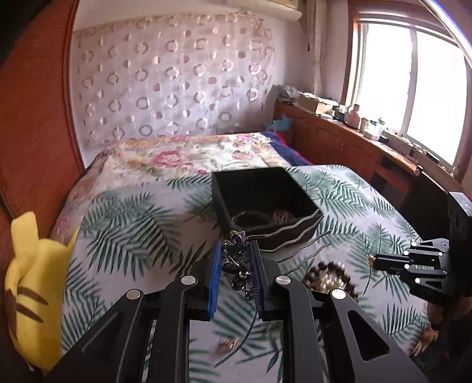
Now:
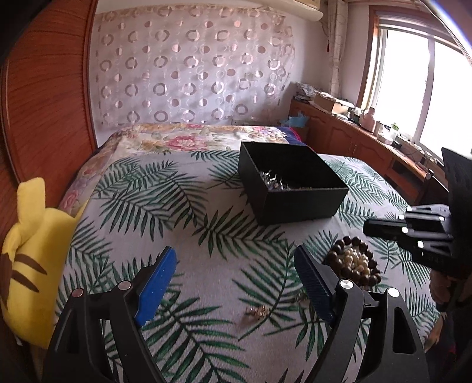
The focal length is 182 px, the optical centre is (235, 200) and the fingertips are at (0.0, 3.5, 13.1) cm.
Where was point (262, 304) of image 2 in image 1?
[234, 335]
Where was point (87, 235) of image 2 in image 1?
[78, 276]
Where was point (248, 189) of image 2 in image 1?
[220, 223]
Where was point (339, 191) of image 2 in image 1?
[312, 220]
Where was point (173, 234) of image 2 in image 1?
[152, 273]
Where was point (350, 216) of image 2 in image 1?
[329, 237]
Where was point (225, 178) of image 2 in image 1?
[199, 210]
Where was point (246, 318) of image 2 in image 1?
[219, 348]
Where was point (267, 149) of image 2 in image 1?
[238, 178]
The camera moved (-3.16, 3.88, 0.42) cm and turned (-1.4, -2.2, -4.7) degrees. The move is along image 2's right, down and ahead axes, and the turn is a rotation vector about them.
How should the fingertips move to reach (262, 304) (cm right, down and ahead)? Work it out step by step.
Same point in image 1: (234, 335)
Lens distortion: too large to triangulate
Depth by eye ≈ 14.9 cm
Right of the camera ≈ 2.5 cm
Down from the camera ≈ 9.7 cm
From the fingertips = (right, down, depth) - fingertips = (2.5, 9.7, 14.9) - (0.0, 3.5, 13.1) = (2.5, 6.2, 1.8) cm
Would closing now pinch that exact spot? no
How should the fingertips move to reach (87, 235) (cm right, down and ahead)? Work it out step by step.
Same point in image 1: (78, 276)
Lens distortion: too large to triangulate
Depth by eye ≈ 17.1 cm
Right of the camera ≈ -18.9 cm
Down from the camera ≈ 4.4 cm
From the fingertips = (right, down, depth) - fingertips = (-18.9, 4.4, 17.1) - (0.0, 3.5, 13.1) = (-18.9, 0.9, 4.0) cm
Would closing now pinch that exact spot? no
